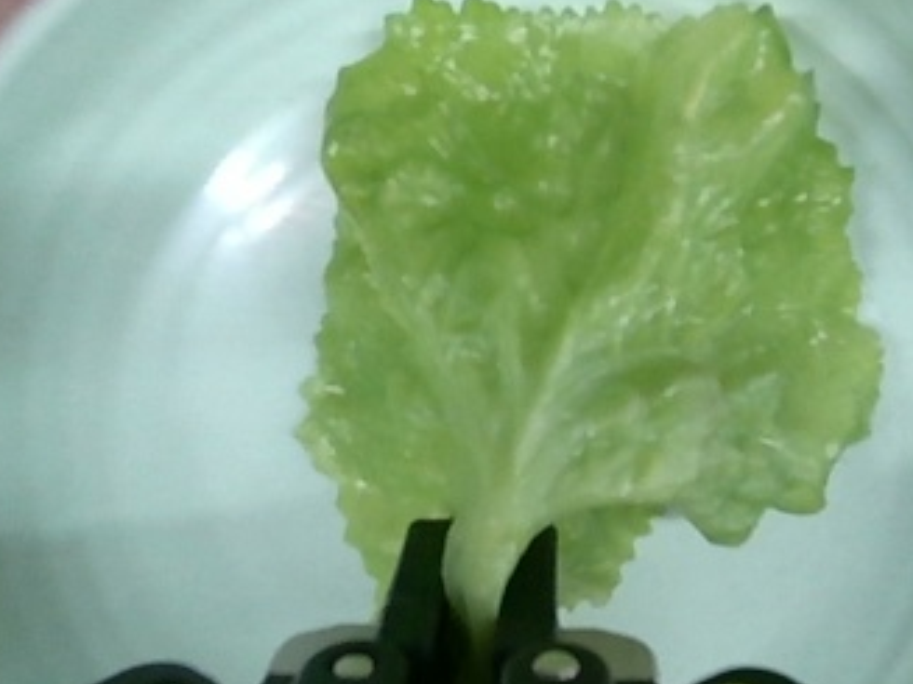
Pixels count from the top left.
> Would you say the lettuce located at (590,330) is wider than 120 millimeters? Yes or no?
No.
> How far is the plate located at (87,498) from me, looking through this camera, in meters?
0.180 meters.
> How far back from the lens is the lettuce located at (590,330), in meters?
0.141 meters.
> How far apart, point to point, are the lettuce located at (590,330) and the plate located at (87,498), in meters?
0.097 meters.
